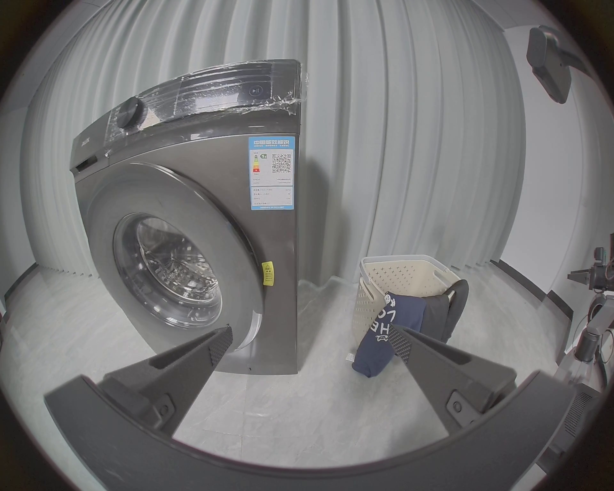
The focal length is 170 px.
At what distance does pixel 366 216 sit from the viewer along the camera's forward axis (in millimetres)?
834

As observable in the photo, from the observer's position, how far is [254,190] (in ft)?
0.78

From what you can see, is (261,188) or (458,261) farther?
(458,261)

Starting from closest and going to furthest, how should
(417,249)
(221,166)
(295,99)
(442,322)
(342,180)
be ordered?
(295,99), (221,166), (442,322), (342,180), (417,249)

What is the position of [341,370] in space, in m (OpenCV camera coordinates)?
(0.130, 0.481, 0.542)

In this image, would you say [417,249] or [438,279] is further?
[417,249]

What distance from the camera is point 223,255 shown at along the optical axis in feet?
0.79

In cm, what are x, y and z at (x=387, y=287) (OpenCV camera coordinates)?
(37.1, 19.6, 71.3)

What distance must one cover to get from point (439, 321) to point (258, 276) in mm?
571

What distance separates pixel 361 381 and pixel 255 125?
2.578 ft

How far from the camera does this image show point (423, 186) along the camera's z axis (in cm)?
81.0

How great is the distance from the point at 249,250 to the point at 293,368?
47.6cm

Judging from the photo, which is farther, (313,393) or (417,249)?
(417,249)

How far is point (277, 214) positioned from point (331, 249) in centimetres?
70.5

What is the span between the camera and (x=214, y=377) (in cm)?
47.2

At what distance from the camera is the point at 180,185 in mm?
183

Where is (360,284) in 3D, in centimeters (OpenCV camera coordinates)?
(20.9, 15.1, 62.2)

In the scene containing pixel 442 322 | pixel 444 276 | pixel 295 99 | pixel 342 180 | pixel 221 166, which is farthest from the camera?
pixel 342 180

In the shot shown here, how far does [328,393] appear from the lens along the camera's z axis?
0.46 meters

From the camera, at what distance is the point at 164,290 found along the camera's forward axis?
39.5 centimetres

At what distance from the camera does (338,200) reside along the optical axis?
2.717ft

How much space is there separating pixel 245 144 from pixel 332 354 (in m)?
0.74

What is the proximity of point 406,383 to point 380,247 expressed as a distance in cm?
72.0
